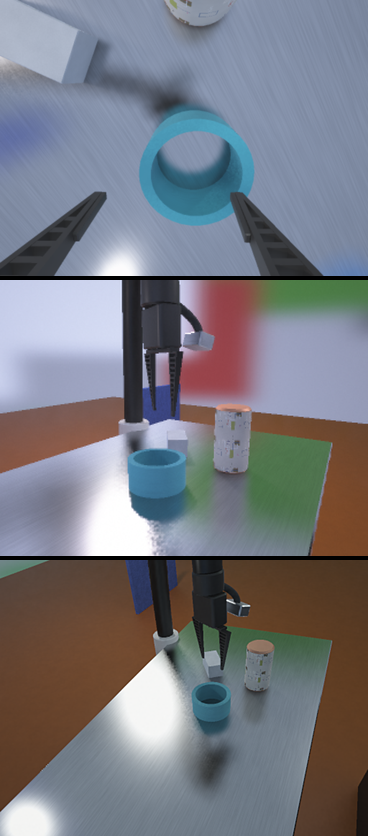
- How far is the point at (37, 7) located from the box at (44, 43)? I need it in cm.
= 5.8
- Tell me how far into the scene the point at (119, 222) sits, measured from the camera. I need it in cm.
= 25.4
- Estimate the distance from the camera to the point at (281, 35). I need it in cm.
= 20.5
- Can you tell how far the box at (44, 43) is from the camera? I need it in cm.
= 16.8
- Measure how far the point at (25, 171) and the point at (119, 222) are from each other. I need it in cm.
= 11.1
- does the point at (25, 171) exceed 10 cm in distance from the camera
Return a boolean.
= true
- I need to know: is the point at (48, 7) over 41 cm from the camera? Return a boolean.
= false
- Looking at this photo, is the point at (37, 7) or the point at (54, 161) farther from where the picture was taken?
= point at (54, 161)
